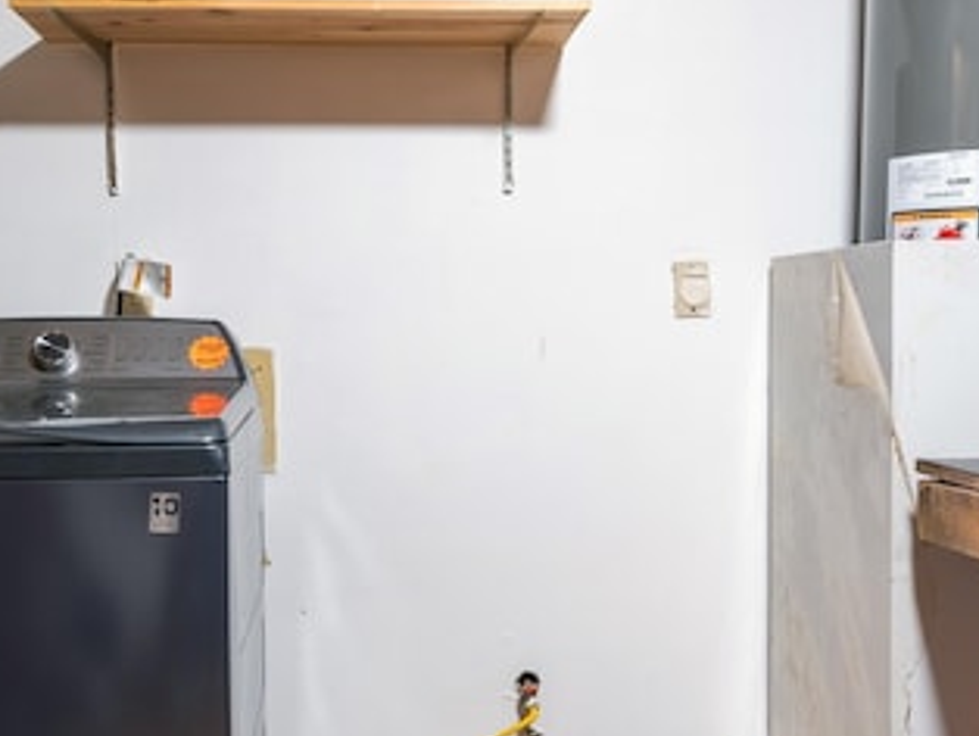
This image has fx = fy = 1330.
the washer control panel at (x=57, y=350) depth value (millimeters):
2123
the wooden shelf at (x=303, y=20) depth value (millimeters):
2204
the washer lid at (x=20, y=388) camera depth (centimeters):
205.2
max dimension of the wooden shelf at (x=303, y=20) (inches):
36.9
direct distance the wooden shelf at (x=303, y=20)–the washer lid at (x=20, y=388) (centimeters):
75.6
